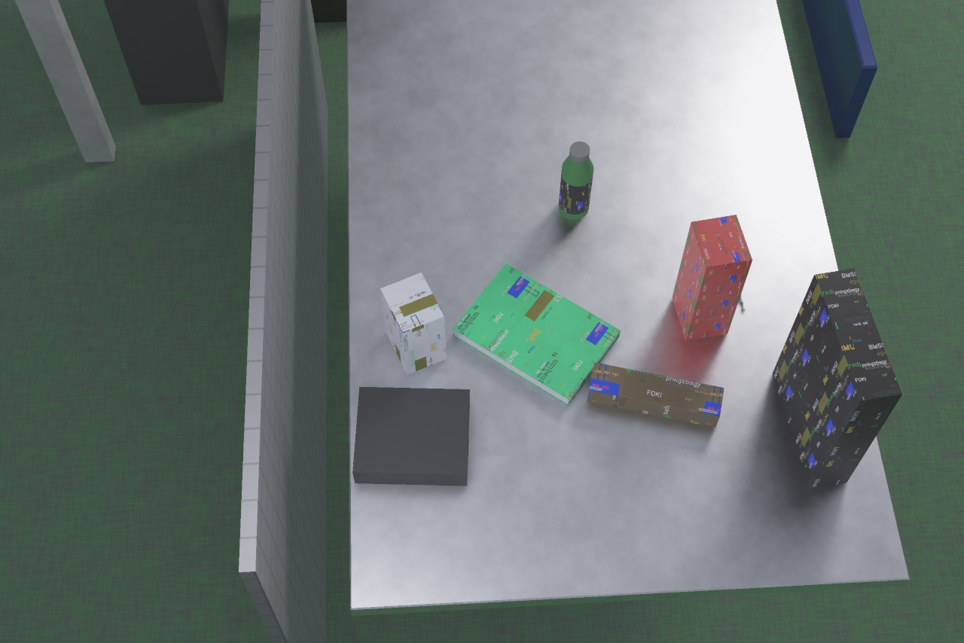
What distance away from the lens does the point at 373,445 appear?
1.80m

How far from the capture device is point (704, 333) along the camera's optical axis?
1.92m

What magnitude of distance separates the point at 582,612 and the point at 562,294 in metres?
0.68

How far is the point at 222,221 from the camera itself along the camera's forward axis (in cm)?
276.5

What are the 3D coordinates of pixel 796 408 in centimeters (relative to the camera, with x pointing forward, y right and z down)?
(181.3, 44.3, 12.3)

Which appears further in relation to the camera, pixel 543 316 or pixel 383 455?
pixel 543 316

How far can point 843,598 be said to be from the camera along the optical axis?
2.35 meters

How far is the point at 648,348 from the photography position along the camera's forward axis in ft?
6.30

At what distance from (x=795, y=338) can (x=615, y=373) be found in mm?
259

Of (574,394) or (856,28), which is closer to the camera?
(574,394)

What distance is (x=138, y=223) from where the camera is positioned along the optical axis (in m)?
2.76

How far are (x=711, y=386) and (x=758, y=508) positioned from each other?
0.18m

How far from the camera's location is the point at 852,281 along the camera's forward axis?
1653 millimetres

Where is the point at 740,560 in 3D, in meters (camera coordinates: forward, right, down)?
(1.756, 0.353, 0.326)

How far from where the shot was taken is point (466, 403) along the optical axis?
183.0cm

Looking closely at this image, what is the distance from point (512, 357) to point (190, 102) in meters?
1.37

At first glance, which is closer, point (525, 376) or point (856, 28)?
point (525, 376)
